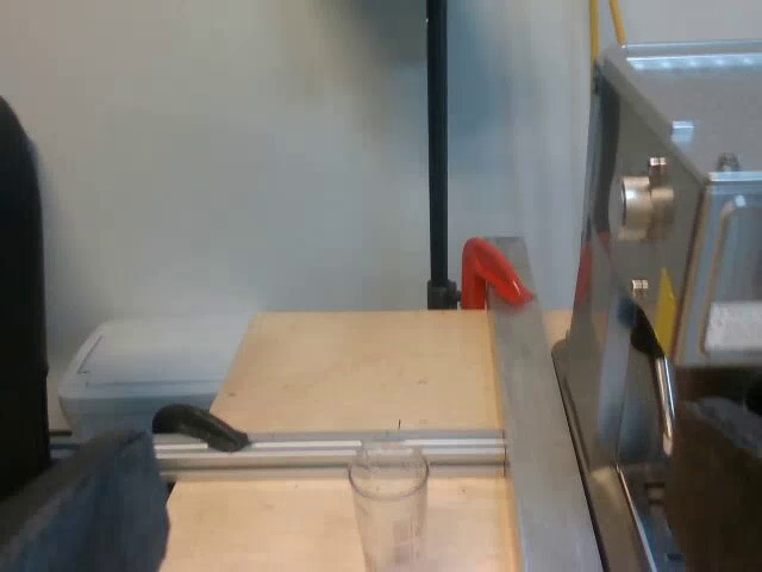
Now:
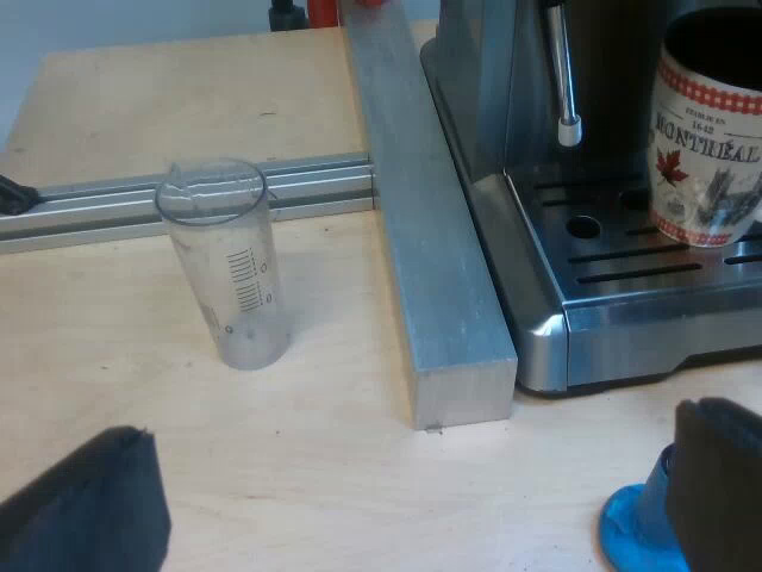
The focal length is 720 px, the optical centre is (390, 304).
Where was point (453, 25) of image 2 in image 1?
[579, 345]
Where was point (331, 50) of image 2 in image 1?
[478, 331]
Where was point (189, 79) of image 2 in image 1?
[363, 345]
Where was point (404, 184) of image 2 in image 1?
[532, 467]
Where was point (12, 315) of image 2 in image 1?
[215, 535]
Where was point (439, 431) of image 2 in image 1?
out of view
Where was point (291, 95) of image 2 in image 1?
[442, 367]
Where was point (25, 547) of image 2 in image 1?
on the gripper
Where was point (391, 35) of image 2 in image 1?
[528, 331]
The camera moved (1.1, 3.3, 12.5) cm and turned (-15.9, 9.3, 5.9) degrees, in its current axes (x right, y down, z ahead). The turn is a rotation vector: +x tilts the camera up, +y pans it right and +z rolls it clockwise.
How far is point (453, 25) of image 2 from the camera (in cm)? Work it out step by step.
Same point in image 1: (579, 345)
Lens distortion: small
With the camera's turn undone = (579, 345) rotated by (15.9, -9.3, -5.9) degrees = (454, 130)
Shift in y = 130 - 25 = 105 px
Pixels from centre = 130 - 304 = -174 px
Depth = (focal length × move down - pixels from centre × move ahead) / shift = (720 × 3.3 - (-174) × 12.5) / 105 = (2376 - (-2175)) / 105 = 4551 / 105 = 43.3 cm
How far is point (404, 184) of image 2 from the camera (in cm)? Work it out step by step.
Same point in image 1: (532, 467)
Lens distortion: small
With the camera's turn undone = (532, 467) rotated by (15.9, -9.3, -5.9) degrees = (416, 254)
Shift in y = 254 - 184 = 70 px
Pixels from centre = 254 - 304 = -50 px
Depth = (focal length × move down - pixels from centre × move ahead) / shift = (720 × 3.3 - (-50) × 12.5) / 70 = (2376 - (-625)) / 70 = 3001 / 70 = 42.9 cm
